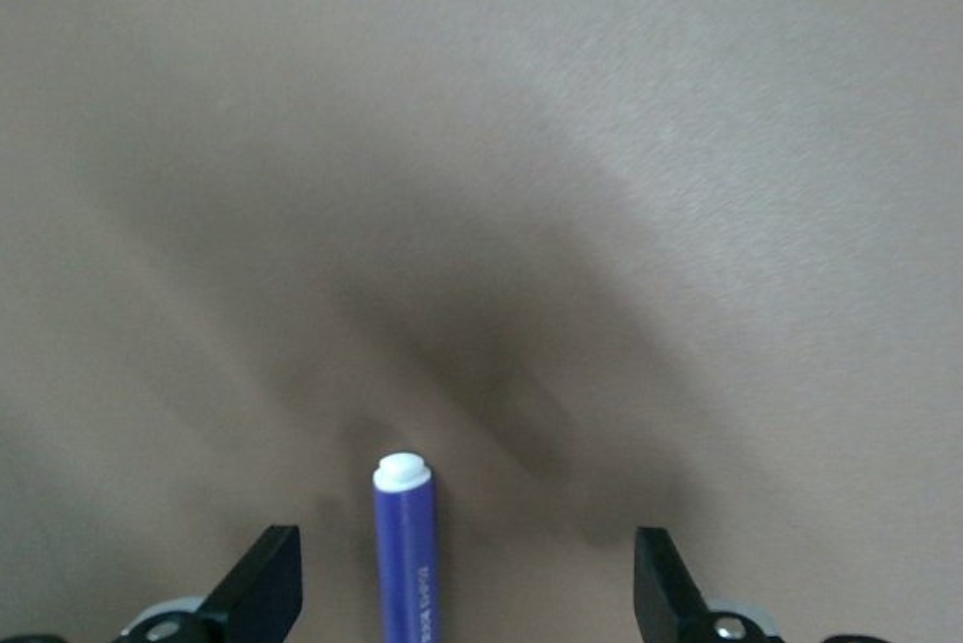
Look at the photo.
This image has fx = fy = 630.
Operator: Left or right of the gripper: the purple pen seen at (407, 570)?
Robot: left
